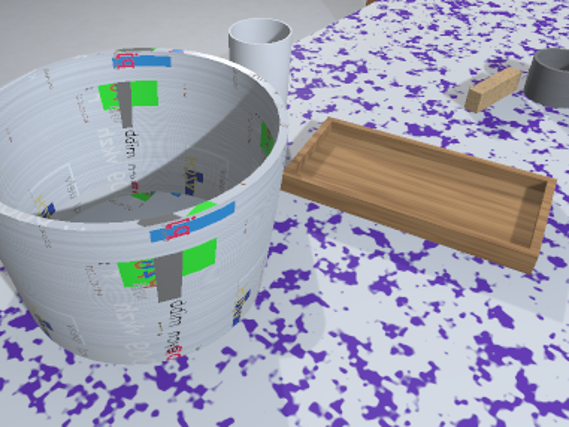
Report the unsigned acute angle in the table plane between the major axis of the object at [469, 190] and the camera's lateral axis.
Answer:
26 deg
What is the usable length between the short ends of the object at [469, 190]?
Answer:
6.3 in
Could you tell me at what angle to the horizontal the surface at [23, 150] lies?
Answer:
85 deg
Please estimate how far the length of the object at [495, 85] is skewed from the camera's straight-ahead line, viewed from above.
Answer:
45 deg
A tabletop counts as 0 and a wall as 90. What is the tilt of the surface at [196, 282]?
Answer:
84 deg
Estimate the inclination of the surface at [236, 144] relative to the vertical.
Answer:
6 deg
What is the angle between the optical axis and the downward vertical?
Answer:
49 deg
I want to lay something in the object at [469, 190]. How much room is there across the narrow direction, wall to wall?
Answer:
3.0 in
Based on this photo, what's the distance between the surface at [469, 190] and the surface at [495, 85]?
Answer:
5.4 in
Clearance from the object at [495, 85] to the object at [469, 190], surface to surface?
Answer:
3.4 in
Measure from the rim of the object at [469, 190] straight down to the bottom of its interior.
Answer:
0.4 in
